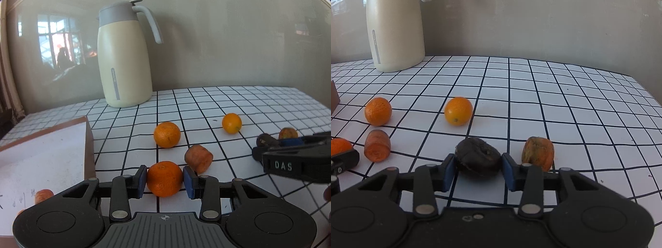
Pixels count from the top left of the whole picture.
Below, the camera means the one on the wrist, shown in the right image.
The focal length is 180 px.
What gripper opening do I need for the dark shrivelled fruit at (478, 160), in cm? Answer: 3.9
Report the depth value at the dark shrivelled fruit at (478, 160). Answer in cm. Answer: 12.8
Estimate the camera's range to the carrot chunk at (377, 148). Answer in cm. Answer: 16.1
